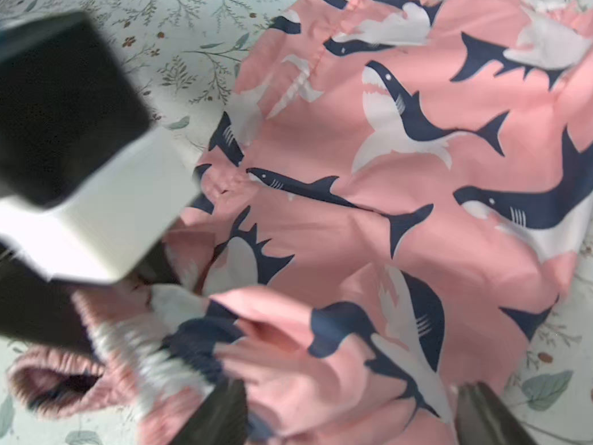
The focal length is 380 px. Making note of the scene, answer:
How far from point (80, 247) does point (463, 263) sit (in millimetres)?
223

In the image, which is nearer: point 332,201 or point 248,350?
point 248,350

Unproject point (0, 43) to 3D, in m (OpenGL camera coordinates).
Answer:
(-0.053, 0.031, -0.077)

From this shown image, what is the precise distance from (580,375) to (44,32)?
0.289 m

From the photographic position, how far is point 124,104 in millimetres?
86

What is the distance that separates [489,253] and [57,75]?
237 millimetres

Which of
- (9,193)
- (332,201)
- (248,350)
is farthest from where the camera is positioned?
(332,201)

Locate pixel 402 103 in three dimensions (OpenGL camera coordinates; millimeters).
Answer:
(89, 93, -305)

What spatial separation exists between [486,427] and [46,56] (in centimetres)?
11.1

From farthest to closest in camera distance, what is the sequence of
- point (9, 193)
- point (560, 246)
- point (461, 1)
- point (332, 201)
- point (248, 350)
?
point (461, 1) → point (332, 201) → point (560, 246) → point (248, 350) → point (9, 193)

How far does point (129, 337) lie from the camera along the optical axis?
14.6 centimetres

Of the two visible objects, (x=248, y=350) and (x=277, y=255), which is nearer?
(x=248, y=350)

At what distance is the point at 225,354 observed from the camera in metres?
0.140

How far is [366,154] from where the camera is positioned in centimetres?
30.1

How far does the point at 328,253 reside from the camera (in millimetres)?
270

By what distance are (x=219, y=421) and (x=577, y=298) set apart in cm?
25.1

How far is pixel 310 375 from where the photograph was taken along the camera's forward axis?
0.430ft

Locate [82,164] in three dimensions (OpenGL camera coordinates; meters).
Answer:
(-0.041, 0.011, -0.081)

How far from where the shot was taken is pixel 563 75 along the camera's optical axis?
0.257m

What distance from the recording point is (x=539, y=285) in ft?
0.735

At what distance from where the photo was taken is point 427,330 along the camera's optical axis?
0.225 meters

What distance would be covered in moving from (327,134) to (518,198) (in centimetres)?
15.7

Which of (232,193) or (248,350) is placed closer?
(248,350)
